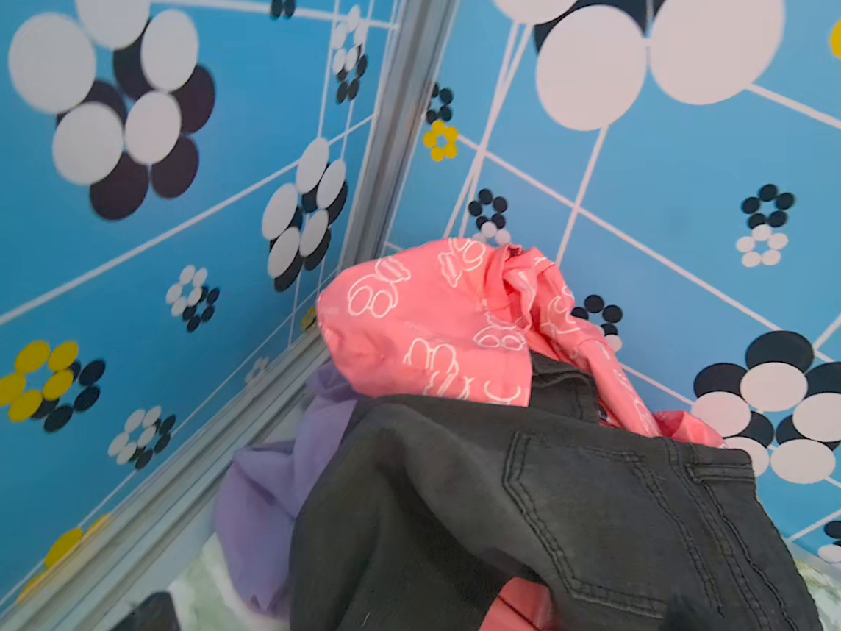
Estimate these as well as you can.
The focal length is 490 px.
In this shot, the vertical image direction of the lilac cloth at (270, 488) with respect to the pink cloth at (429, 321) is down.
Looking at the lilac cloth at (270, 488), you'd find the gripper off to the right in this shot.
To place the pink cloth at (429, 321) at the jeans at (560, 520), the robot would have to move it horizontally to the right in the image.
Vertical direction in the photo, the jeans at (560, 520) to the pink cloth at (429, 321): up.
